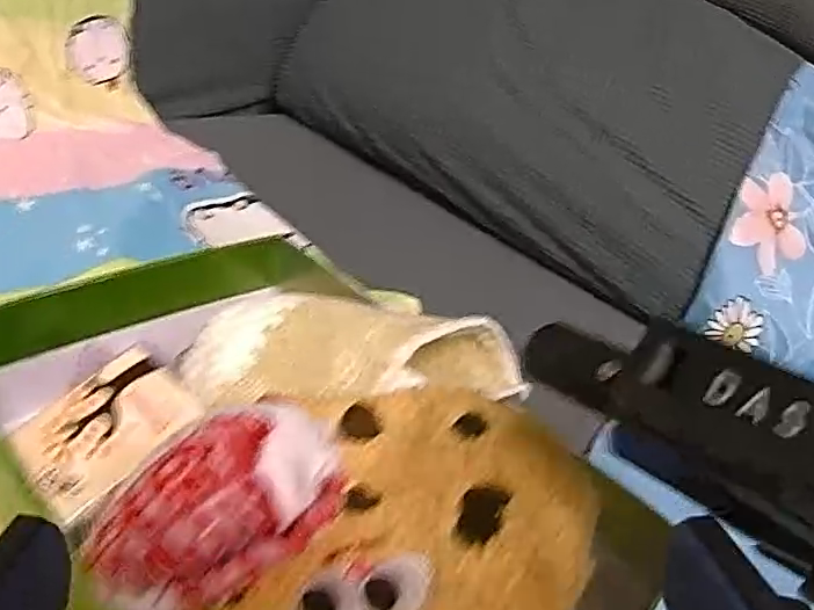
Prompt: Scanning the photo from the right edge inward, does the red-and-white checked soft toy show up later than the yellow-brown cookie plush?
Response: Yes.

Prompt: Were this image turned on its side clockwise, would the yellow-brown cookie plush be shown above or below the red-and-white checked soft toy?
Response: Below.

